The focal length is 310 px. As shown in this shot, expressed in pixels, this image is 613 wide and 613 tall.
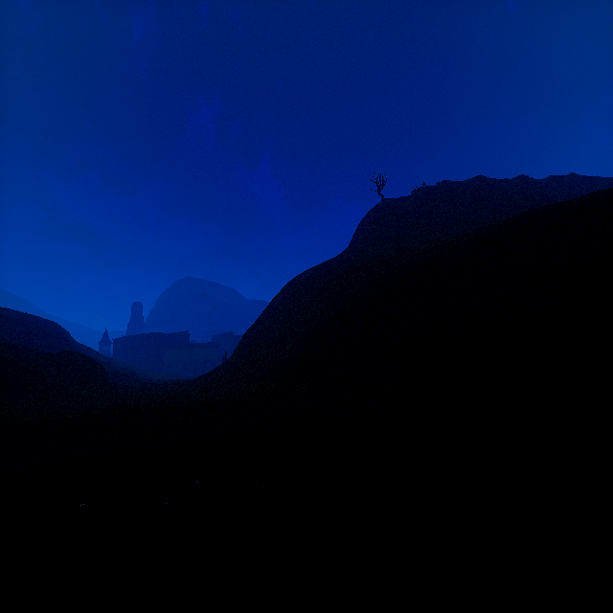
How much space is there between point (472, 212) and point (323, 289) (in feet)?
59.7

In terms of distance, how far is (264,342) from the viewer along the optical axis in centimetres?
2552

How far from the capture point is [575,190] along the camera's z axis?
114 ft

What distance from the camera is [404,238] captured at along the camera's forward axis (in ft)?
97.9

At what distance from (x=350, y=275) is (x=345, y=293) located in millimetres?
3439

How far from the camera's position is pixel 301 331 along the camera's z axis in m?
20.8

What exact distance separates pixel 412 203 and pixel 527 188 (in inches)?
475

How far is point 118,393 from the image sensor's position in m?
21.6

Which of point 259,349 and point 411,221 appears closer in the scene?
point 259,349

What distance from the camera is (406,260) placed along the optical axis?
18.2m

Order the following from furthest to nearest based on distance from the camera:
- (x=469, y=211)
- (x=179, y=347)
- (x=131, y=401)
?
1. (x=179, y=347)
2. (x=469, y=211)
3. (x=131, y=401)

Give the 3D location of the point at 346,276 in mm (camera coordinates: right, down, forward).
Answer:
(3068, -2329, 23656)

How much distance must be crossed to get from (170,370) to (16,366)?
209 feet

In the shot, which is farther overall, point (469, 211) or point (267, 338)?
point (469, 211)

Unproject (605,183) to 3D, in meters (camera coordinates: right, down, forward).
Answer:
(35.98, -14.80, 36.84)

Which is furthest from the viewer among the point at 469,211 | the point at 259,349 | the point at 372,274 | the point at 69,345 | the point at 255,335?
the point at 69,345

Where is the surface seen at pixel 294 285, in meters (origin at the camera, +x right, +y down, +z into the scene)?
(-1.22, -2.10, 31.25)

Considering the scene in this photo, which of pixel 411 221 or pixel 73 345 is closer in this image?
pixel 411 221

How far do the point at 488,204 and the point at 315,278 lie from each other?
1946 centimetres

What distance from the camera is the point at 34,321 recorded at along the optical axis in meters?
41.4

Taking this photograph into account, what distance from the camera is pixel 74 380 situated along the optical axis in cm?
2205

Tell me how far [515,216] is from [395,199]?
2477cm

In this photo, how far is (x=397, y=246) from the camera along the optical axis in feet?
86.8
